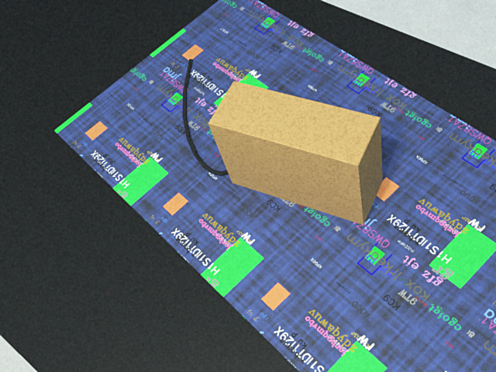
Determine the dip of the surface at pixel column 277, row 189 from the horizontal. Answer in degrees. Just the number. 90
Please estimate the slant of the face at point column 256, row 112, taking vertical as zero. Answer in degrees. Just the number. 90
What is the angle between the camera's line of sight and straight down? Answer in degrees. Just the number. 34
